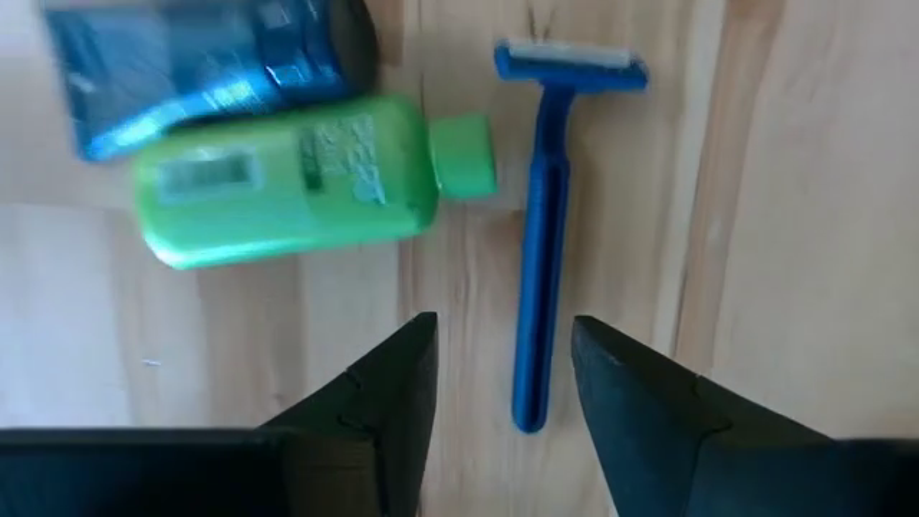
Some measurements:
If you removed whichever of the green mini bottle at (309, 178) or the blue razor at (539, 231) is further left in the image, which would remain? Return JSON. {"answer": "the blue razor"}
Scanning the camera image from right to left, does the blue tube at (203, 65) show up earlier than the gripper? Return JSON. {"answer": "no"}
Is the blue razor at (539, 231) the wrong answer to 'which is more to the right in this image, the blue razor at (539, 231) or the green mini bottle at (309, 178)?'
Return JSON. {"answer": "no"}
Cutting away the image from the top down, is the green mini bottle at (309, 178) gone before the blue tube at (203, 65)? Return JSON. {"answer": "no"}
